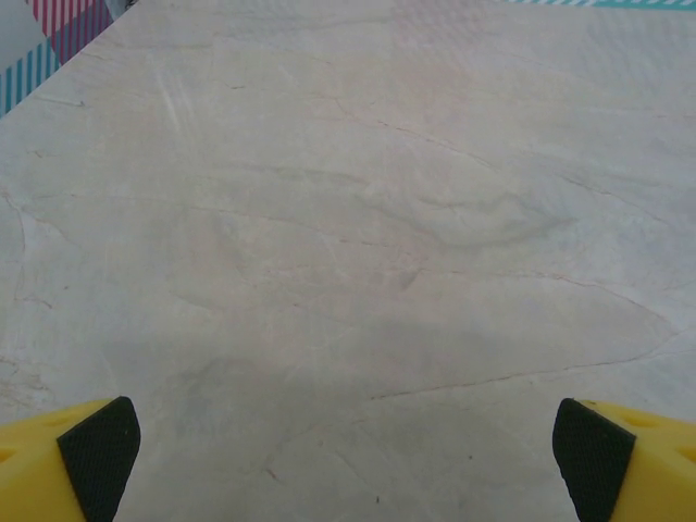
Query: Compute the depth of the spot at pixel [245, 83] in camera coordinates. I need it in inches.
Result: 11.2 in.
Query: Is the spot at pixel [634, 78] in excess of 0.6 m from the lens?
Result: Nope.
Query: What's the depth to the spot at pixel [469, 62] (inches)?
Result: 11.6 in.
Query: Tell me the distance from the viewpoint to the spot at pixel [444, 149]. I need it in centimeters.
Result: 23.6 cm.
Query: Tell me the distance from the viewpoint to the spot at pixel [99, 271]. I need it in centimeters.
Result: 19.0 cm.
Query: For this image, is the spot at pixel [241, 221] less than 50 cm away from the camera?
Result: Yep.
